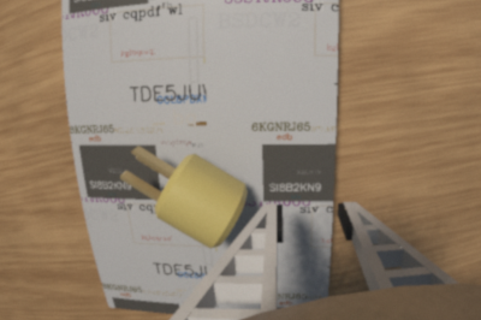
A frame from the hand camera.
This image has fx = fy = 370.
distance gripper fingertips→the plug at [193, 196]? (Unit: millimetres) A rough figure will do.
roughly 44mm

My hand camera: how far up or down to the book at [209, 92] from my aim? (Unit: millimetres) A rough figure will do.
Target offset 36mm up.

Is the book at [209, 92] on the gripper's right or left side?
left

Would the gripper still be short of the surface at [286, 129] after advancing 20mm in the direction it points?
Yes

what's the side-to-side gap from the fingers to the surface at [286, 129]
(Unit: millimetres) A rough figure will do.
Around 7mm to the left.

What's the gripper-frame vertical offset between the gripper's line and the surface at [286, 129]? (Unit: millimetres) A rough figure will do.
You need 19mm up.

